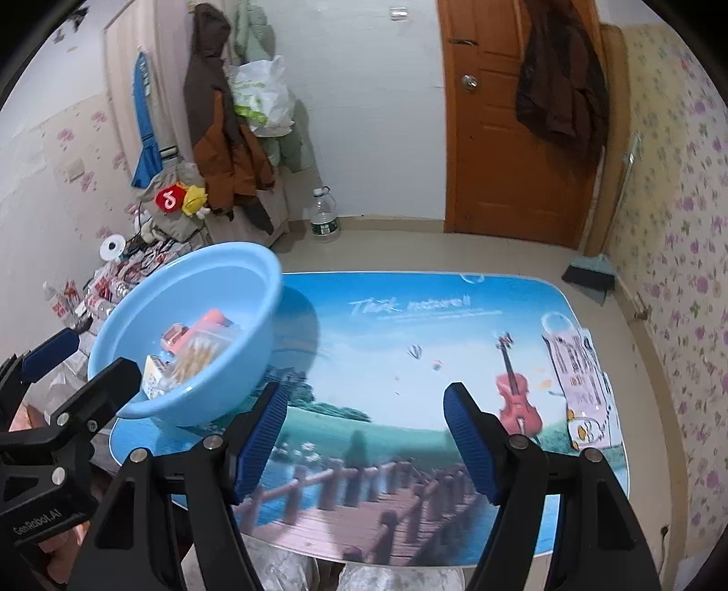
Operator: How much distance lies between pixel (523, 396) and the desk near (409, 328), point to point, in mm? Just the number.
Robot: 151
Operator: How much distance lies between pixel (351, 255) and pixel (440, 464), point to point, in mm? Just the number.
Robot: 1368
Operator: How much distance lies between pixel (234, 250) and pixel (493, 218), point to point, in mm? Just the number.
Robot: 1506
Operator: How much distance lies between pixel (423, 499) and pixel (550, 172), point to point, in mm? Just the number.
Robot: 1627
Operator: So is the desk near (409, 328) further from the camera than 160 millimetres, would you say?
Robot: yes
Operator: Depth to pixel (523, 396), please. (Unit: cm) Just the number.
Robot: 23.5
